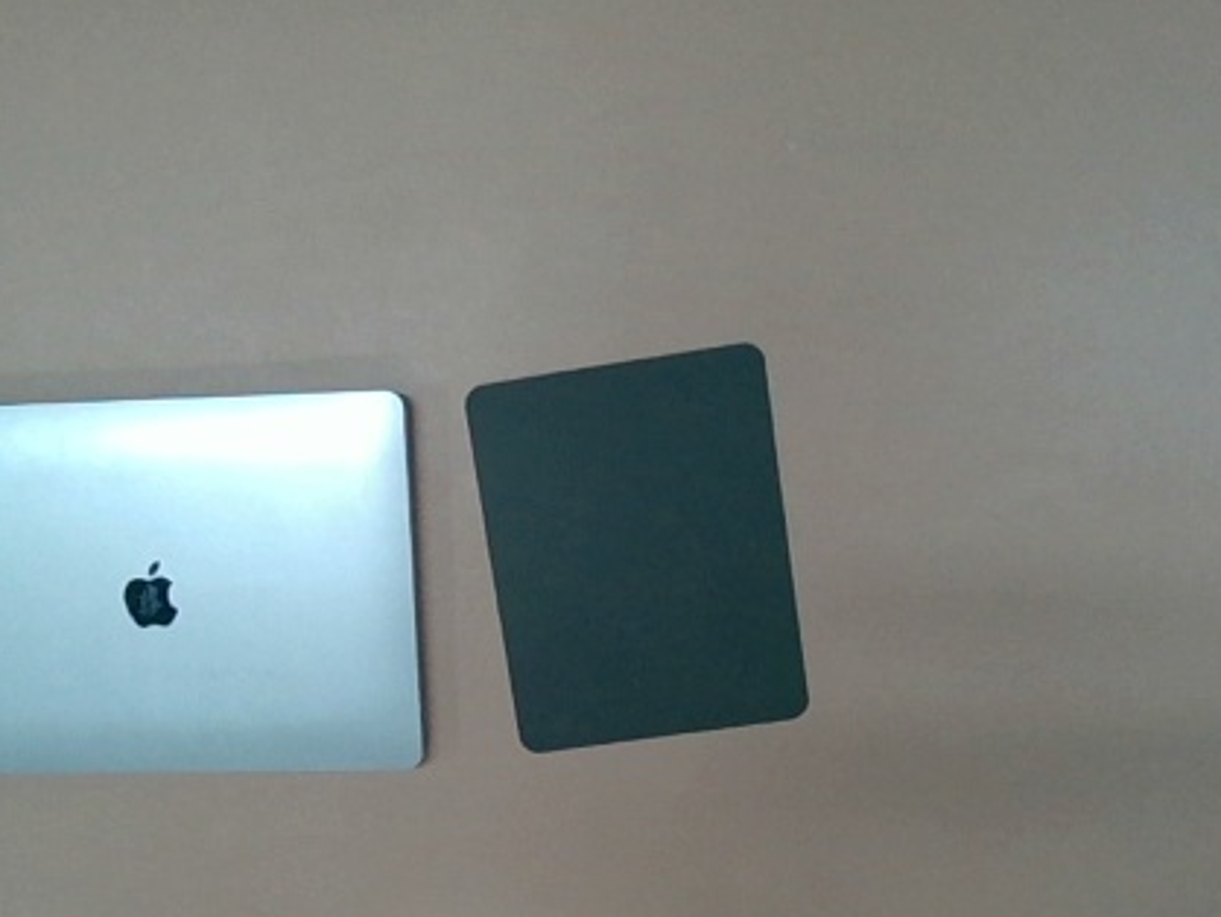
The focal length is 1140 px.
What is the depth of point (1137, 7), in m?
0.578
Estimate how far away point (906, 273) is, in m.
0.601
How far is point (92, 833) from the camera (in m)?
0.670
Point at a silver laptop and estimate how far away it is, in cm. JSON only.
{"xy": [159, 585], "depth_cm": 63.6}
